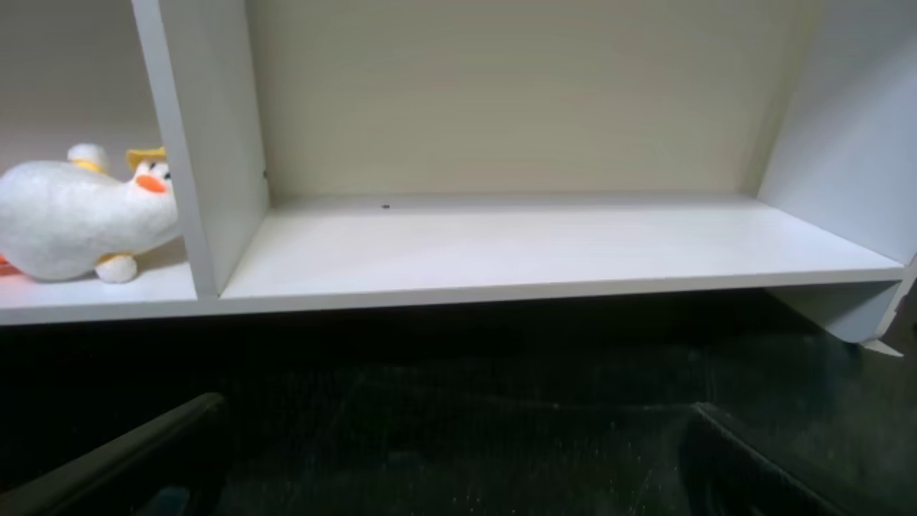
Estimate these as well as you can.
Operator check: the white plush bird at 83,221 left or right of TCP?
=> left
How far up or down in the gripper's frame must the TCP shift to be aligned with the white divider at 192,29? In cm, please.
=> up 6.5 centimeters
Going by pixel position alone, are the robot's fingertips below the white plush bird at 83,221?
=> yes
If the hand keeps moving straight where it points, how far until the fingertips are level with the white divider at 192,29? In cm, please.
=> 22.7 centimeters
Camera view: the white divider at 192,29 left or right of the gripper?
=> left
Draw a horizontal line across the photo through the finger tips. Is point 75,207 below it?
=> no
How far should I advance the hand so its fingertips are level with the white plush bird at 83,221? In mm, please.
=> 183 millimeters
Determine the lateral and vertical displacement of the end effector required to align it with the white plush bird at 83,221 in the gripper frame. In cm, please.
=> left 23.0 centimeters; down 3.8 centimeters
